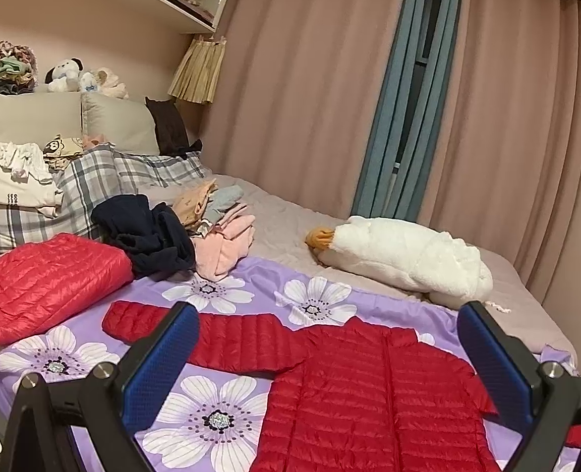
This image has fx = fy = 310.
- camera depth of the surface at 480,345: 9 centimeters.
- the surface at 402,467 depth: 32 centimeters.
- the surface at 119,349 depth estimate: 49 centimeters.
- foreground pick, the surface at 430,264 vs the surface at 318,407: The surface at 318,407.
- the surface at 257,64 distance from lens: 150 centimeters.
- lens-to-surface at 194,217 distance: 85 centimeters.
